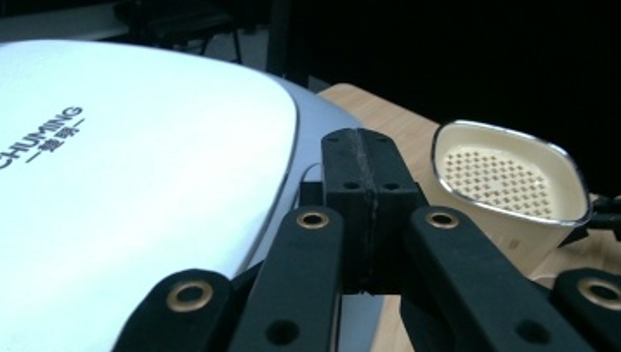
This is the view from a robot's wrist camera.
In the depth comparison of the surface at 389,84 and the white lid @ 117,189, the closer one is the white lid @ 117,189.
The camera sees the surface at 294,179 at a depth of 113 mm.
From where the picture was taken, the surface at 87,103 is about 141 mm away.
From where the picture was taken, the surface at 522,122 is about 979 mm away.
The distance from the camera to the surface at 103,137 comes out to 127 mm.
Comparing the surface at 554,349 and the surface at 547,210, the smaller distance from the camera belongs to the surface at 554,349.
